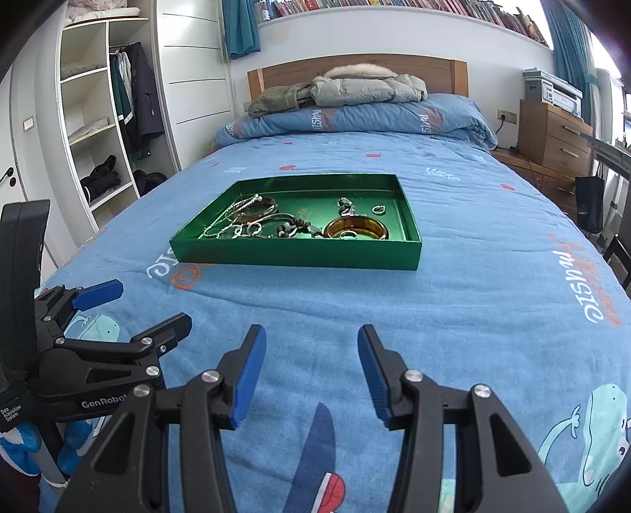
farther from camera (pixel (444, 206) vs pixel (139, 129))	Pixel (139, 129).
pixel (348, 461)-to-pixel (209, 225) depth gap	251 millimeters.
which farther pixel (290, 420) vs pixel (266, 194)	Pixel (266, 194).
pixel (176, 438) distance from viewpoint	122 millimeters.
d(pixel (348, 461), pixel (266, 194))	429 millimeters.
